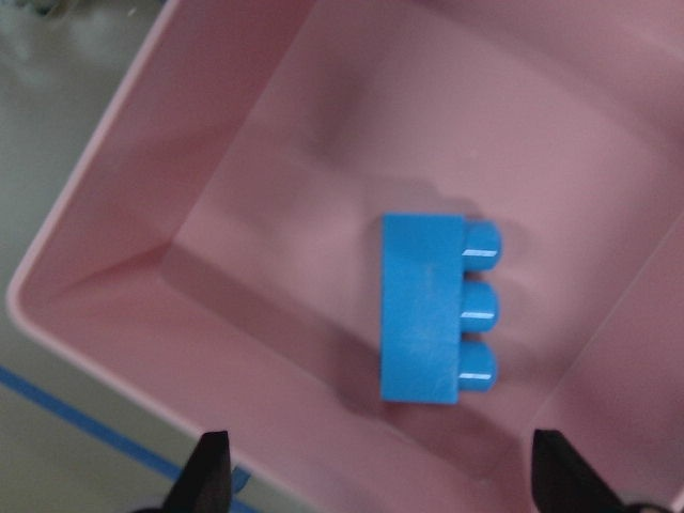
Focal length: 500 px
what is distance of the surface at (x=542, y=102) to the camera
about 0.260 metres
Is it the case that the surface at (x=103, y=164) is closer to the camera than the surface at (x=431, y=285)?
yes
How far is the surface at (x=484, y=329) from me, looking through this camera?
about 0.250 metres
